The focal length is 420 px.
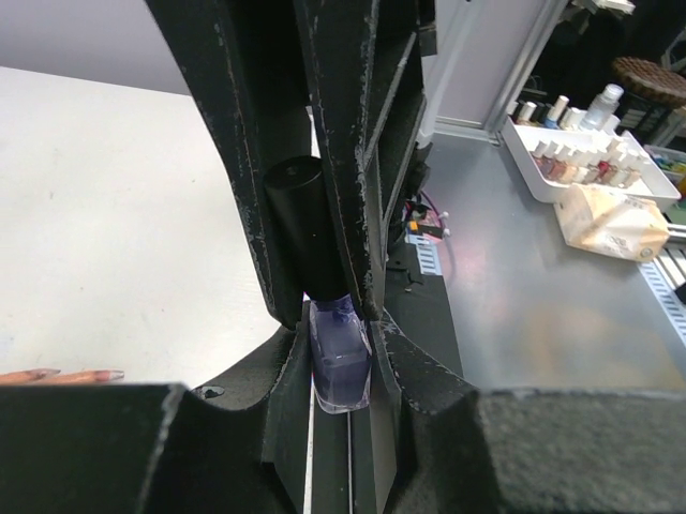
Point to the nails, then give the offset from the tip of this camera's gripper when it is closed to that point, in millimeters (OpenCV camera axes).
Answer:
(51, 372), offset (-270, 84, 236)

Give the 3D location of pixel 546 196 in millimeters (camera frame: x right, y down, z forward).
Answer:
(335, -112, 697)

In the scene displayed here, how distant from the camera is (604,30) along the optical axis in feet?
5.685

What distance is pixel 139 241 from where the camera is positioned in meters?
0.511

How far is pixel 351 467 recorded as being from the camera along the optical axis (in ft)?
1.268

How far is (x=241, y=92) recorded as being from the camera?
9.1 cm

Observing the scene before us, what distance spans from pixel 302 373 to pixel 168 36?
0.254 ft

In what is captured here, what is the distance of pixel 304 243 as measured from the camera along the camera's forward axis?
10.2cm

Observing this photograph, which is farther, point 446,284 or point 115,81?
point 115,81

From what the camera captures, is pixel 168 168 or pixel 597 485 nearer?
pixel 597 485

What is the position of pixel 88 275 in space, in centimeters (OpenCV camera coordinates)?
(-28.9, 1.4, 46.8)

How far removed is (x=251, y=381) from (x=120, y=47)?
0.821 metres

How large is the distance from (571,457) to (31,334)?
50.9cm

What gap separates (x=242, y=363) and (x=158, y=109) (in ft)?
2.339

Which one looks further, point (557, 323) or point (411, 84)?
point (557, 323)

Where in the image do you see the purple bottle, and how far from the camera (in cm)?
[341, 377], 10.9 cm

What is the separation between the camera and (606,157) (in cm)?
73.2

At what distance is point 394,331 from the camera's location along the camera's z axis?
0.382 feet

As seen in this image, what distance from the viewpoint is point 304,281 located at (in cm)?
11.2
